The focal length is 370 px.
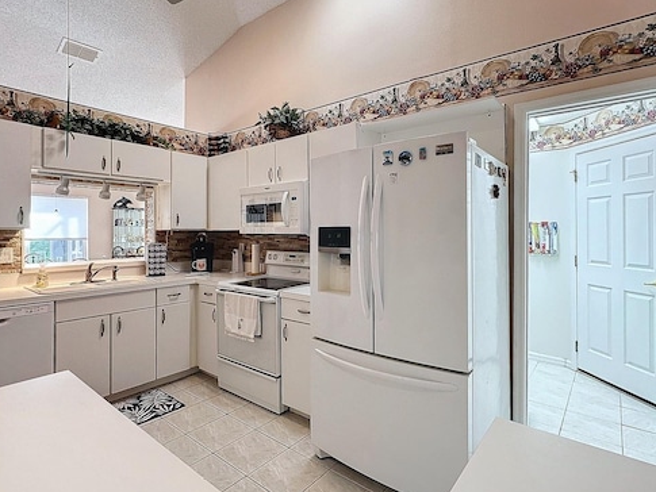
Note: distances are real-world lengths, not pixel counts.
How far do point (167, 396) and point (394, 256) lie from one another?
7.74ft

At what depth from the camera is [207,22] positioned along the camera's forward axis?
12.1 feet

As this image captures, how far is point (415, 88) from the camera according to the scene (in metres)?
2.65

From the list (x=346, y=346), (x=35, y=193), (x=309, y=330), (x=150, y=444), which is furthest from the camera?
(x=35, y=193)

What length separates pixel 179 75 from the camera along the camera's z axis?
4.33 meters

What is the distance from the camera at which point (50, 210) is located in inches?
122

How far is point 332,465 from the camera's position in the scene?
2.23 meters

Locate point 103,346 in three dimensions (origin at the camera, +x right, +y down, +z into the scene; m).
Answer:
(-1.68, 0.75, 2.85)

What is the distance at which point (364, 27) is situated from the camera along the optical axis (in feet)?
9.57

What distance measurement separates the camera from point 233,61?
3.93m

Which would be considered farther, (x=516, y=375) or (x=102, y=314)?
(x=102, y=314)

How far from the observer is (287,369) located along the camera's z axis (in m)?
2.67

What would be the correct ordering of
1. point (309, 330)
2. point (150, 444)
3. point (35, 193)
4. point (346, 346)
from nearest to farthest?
1. point (150, 444)
2. point (346, 346)
3. point (309, 330)
4. point (35, 193)

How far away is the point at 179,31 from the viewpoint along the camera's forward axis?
373cm

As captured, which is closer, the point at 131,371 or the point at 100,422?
the point at 100,422

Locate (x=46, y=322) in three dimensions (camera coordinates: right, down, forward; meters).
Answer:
(-1.90, 0.51, 2.57)

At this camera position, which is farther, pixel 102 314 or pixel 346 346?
pixel 102 314

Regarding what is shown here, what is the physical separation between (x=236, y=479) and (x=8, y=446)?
60.8 inches

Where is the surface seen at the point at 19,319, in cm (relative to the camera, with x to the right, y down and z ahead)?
(-200, 47, 246)

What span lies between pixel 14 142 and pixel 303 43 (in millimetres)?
2372

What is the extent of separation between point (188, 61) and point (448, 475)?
14.8 ft

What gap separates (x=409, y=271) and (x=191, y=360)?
248 centimetres

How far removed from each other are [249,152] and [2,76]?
2.32m
